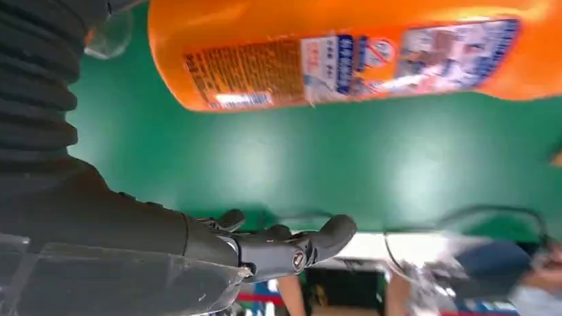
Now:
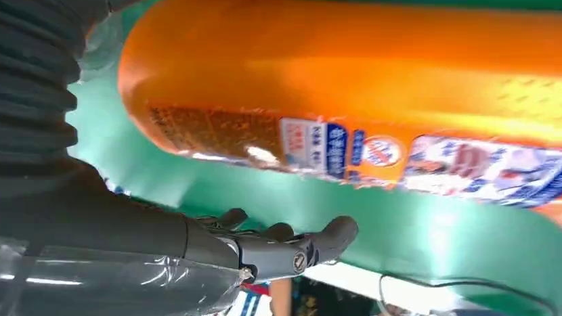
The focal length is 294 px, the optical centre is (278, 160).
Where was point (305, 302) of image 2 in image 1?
[314, 291]
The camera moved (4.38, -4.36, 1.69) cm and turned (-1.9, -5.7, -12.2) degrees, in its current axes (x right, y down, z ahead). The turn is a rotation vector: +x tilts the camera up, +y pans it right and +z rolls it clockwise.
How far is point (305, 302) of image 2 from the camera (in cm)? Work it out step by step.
Match in image 1: (314, 291)
Lens distortion: small
Corrected for the turn = (314, 291) rotated by (1.9, 5.7, 12.2) degrees = (316, 289)
Disparity in y = 289 - 302 = -13 px
Pixels from centre = 289 - 160 = 129 px
Depth = (focal length × move down - pixels from centre × move ahead) / disparity = (294 × (-4.36) - 129 × 1.69) / (-13) = (-1281.84 - 218.01) / (-13) = -1499.85 / (-13) = 115.4 cm
